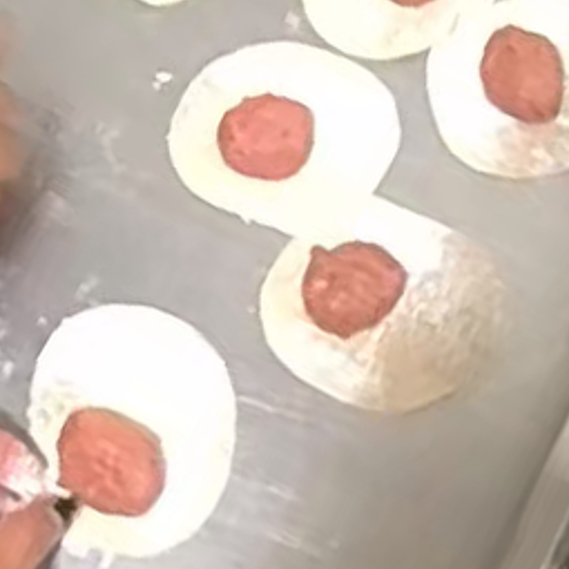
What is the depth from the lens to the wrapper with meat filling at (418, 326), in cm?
51.0
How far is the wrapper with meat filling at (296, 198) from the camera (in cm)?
54.0
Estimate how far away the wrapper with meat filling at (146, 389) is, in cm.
48.9
